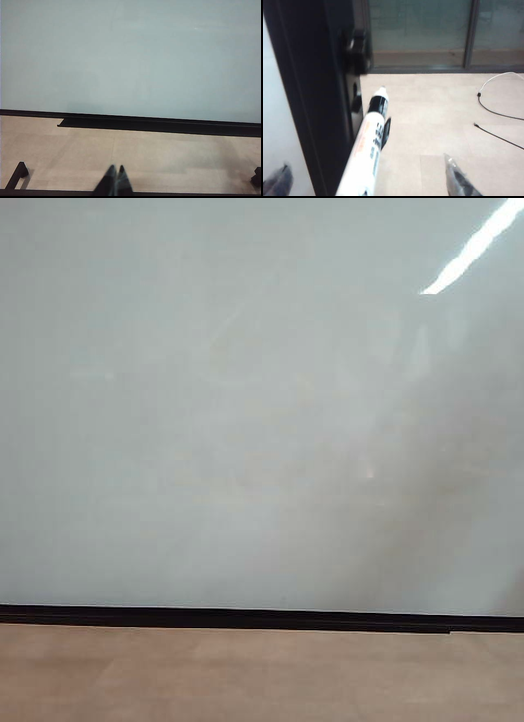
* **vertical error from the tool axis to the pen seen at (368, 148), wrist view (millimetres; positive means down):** -2
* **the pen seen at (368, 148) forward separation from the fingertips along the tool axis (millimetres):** 10
